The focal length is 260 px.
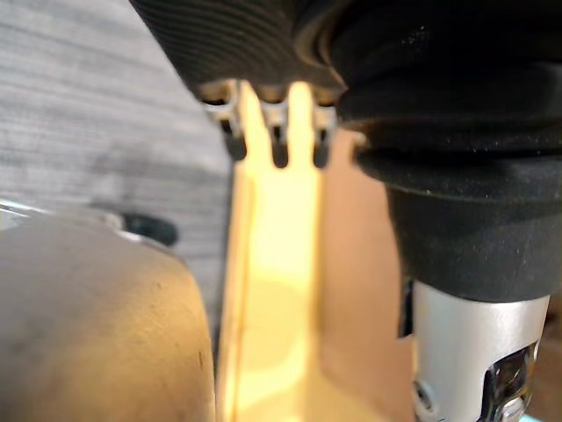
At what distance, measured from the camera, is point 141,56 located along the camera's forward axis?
0.526 m

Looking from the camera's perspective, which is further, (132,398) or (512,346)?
(132,398)

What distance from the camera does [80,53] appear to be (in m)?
0.473

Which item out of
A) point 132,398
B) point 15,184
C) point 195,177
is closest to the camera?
point 132,398

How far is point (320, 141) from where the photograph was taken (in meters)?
0.160

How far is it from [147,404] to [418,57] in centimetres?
12.6

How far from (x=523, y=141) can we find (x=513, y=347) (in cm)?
5.2

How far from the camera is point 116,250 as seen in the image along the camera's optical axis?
10.5cm

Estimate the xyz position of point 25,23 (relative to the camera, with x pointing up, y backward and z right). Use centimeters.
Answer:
(32.2, -42.9, -43.7)

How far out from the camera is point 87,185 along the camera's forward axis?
19.04 inches

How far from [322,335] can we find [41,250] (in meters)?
0.459

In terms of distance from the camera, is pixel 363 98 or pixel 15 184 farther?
pixel 15 184

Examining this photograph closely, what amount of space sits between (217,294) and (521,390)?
23.69 inches

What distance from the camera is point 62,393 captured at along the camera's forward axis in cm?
8.1

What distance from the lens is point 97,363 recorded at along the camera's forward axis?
0.298 feet

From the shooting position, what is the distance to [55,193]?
0.459 meters

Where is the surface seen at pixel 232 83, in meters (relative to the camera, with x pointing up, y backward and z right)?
(0.051, -0.102, -0.022)

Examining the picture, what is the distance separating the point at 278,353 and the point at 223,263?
24.3cm

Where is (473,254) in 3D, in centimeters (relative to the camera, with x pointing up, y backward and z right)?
(-0.8, -6.0, 4.2)

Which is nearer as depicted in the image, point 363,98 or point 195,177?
point 363,98

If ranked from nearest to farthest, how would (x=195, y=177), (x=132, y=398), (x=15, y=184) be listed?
(x=132, y=398) < (x=15, y=184) < (x=195, y=177)

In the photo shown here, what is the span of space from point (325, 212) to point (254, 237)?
0.461ft

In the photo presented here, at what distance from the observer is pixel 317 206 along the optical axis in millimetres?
504
